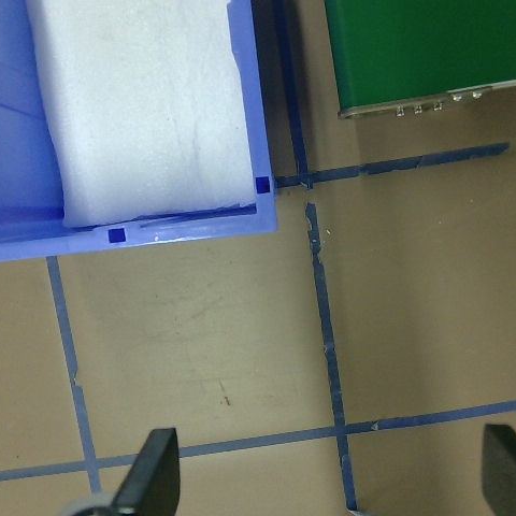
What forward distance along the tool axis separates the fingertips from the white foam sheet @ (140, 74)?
26.6 cm.

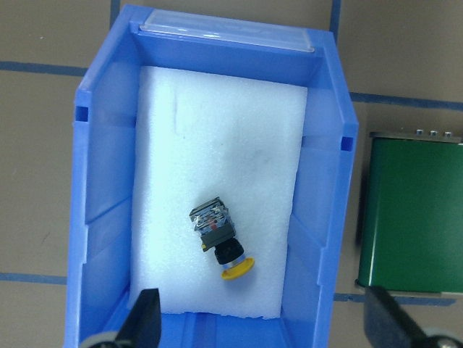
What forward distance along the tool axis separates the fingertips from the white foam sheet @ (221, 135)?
19.7 cm.

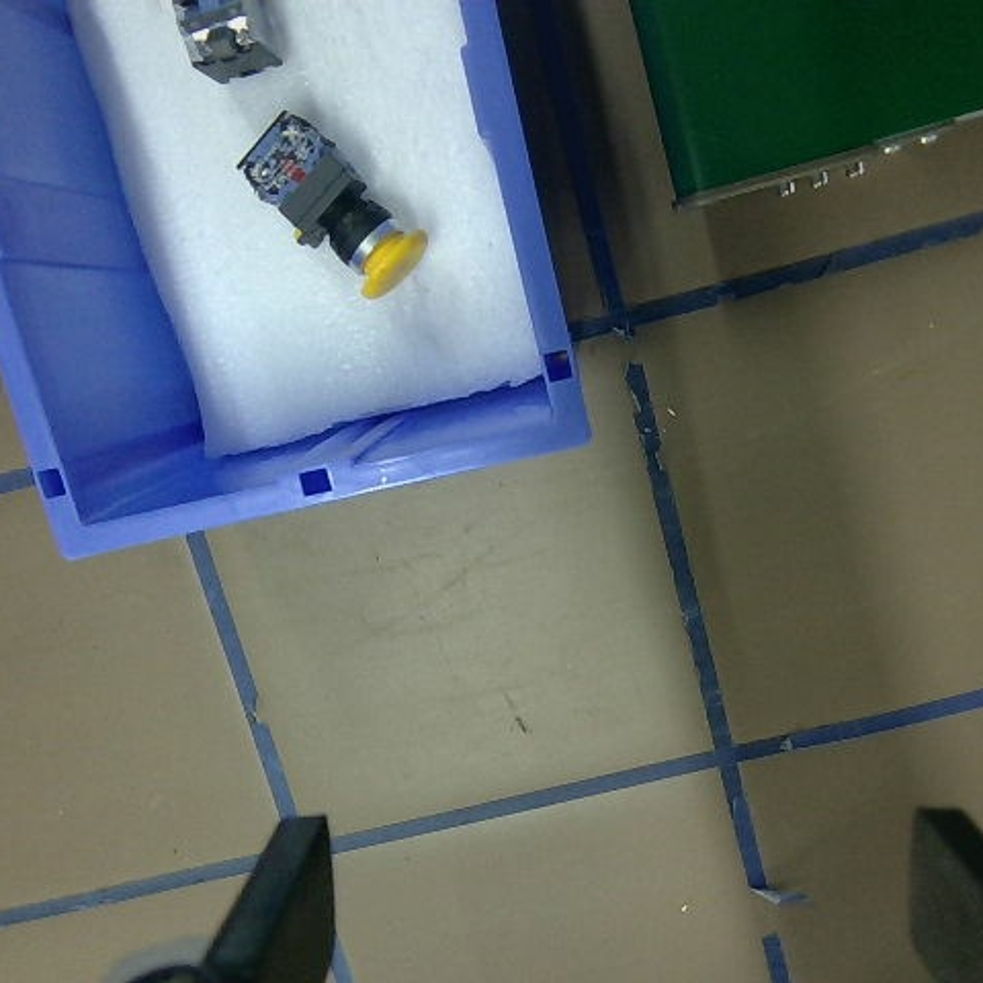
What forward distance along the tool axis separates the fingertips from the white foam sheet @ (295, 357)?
29.4 cm.

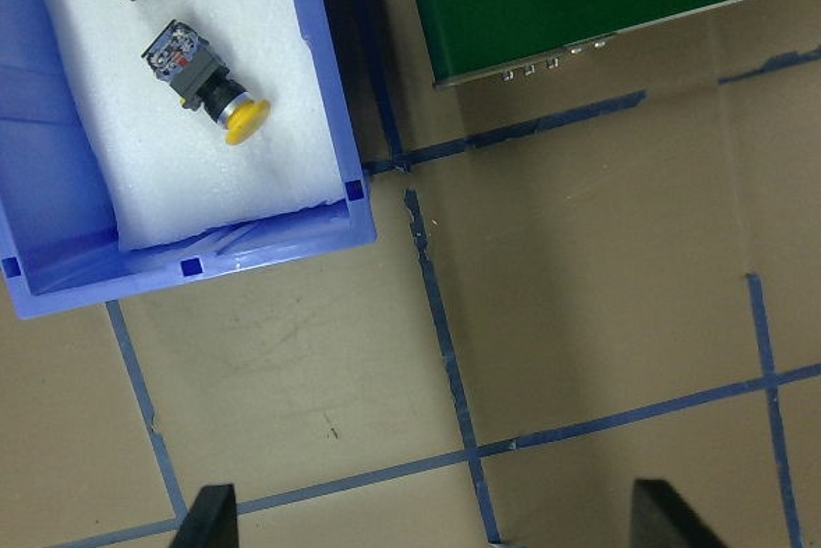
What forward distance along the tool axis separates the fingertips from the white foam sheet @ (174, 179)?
29.7 cm.

